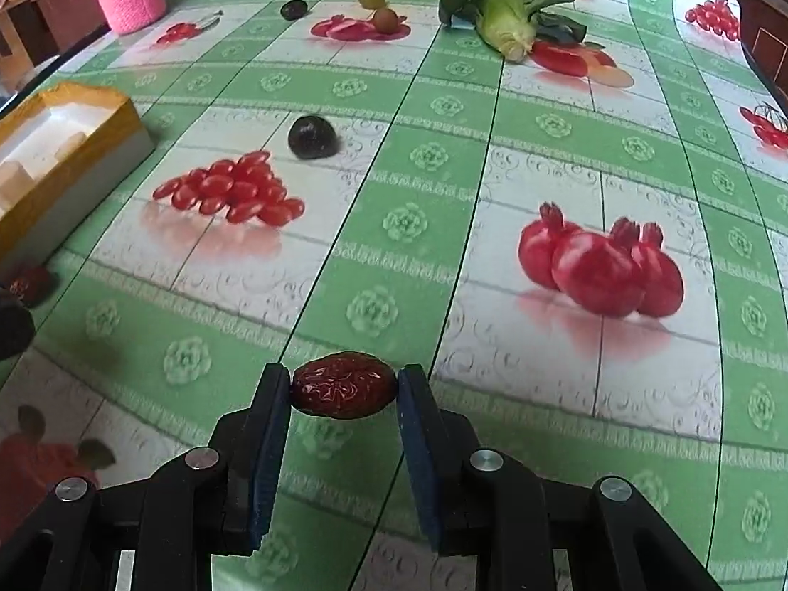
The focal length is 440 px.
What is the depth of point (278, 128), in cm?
26.0
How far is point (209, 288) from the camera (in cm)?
19.5
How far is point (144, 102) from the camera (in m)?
0.31
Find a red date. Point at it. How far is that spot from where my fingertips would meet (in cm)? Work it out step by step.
Where the fingertips would meet: at (341, 383), depth ≈ 12.9 cm
Red date: at (343, 394), depth ≈ 11.4 cm
Forward = object depth - fingertip depth = 11.4 - 12.9 = -1.5 cm
Right of the fingertips ≈ 0.0 cm
Down from the fingertips ≈ -0.1 cm
Straight-line distance = sqrt(forward^2 + right^2 + down^2) = sqrt((-1.5)^2 + 0.0^2 + (-0.1)^2) = 1.5 cm
